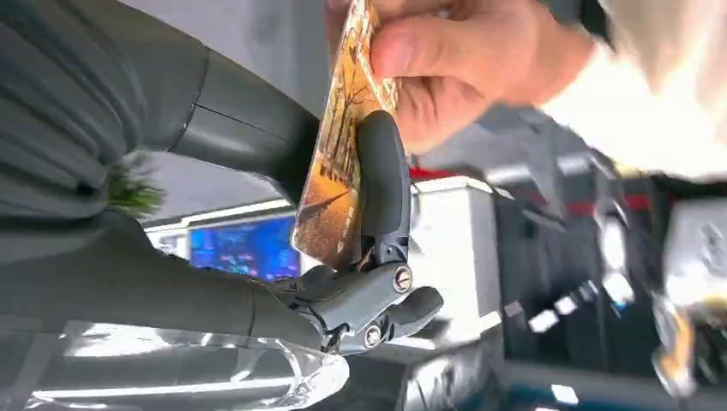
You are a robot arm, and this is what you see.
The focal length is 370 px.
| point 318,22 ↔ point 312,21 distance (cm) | 1.8 |
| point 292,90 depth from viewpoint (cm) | 118.0 |
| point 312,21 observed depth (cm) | 111.6 |
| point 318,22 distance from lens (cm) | 111.9 |
